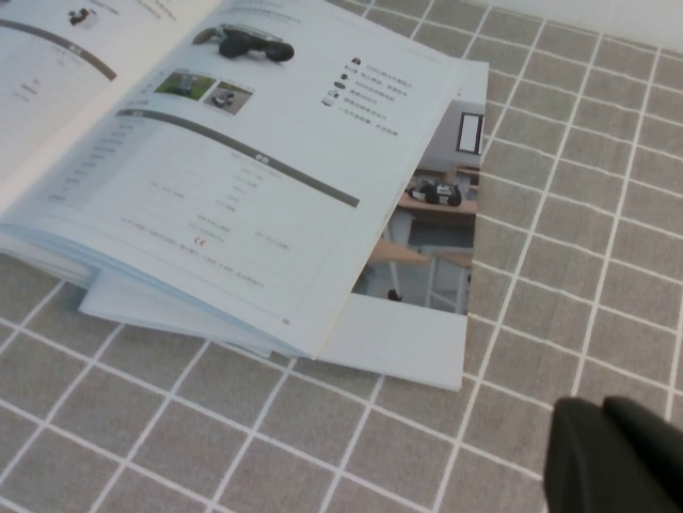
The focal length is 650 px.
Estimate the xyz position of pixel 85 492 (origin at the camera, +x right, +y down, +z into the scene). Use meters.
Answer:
(-0.121, 0.105, 0.311)

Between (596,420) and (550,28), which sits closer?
(596,420)

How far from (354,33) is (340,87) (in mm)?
63

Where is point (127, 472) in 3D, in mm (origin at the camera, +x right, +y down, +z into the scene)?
(-103, 98, 317)

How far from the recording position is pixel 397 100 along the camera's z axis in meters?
0.467

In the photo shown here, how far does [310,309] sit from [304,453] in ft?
0.261

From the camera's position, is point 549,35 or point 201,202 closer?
point 201,202

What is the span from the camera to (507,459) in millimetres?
330

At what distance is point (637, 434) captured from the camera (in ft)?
0.325

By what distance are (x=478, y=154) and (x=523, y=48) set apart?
0.449 feet

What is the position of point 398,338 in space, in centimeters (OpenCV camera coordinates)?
(3.3, 3.8, 36.2)

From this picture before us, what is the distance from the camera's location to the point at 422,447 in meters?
0.332

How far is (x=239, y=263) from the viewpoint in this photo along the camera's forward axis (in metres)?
0.371

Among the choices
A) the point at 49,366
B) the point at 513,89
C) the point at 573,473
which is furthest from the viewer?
the point at 513,89

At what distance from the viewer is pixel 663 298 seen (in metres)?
0.390

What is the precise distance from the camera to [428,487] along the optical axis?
32.0 cm

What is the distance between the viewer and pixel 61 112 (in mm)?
415

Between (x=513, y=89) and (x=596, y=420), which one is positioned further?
(x=513, y=89)

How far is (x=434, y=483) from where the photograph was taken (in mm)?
321

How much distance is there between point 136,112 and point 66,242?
109 mm

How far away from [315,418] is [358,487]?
0.135 ft

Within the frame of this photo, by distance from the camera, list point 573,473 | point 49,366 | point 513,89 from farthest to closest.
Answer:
point 513,89, point 49,366, point 573,473

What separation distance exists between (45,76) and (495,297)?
0.319 m
